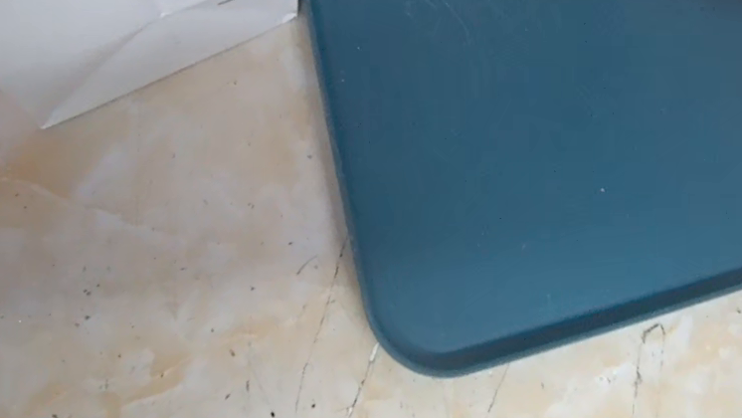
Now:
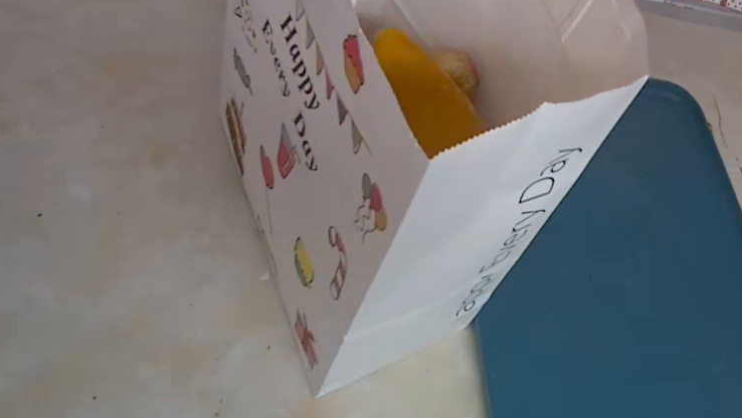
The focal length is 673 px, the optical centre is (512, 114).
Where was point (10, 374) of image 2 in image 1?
out of view
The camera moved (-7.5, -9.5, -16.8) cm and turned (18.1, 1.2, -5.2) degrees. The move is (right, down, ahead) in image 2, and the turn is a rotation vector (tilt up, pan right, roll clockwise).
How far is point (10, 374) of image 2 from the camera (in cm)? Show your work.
In image 1: out of view, so can't triangulate
Depth by eye ≈ 37.6 cm
